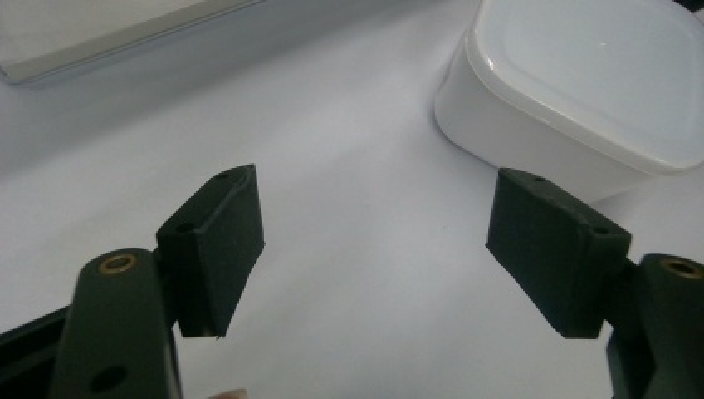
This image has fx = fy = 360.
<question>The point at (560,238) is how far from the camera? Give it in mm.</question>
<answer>80 mm</answer>
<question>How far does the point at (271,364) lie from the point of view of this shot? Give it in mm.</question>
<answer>156 mm</answer>
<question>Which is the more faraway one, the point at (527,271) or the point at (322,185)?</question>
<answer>the point at (322,185)</answer>
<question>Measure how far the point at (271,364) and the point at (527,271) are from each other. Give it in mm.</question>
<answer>116 mm</answer>
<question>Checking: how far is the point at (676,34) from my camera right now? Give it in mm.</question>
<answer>190 mm</answer>
